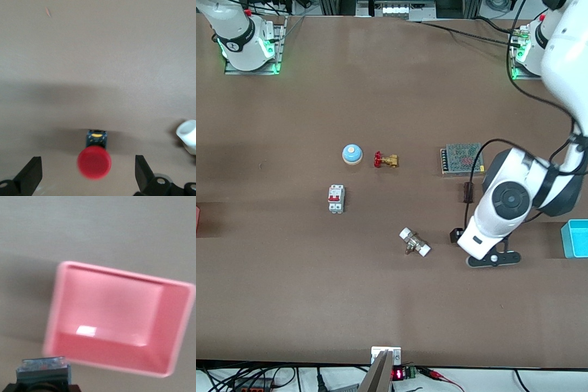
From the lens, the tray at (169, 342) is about 313 millimeters away.
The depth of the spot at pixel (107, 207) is 330 millimeters.
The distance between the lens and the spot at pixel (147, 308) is 359 millimeters.
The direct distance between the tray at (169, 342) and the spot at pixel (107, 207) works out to 178 millimeters.
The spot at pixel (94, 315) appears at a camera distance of 352 millimeters.
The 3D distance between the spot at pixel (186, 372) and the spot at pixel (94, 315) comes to 156 millimeters.
